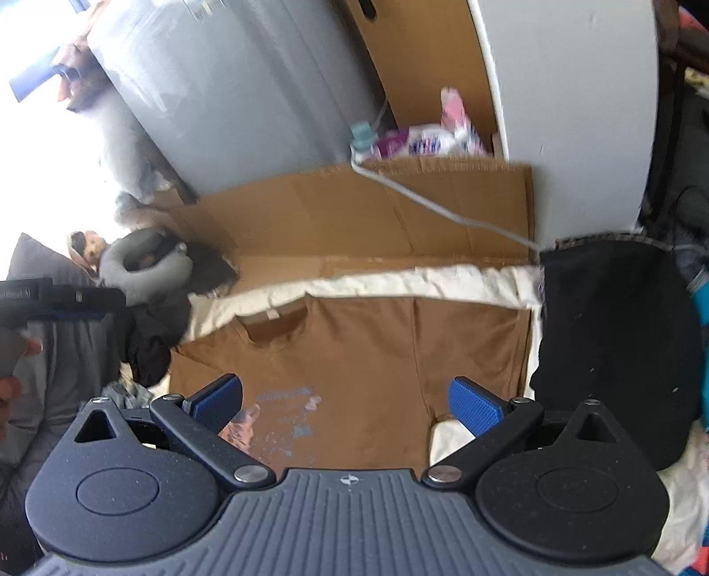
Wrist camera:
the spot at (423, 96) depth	0.651m
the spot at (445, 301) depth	0.549m
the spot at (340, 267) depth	0.738m
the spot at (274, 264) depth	0.841m
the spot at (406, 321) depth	0.564m
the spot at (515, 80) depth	0.312m
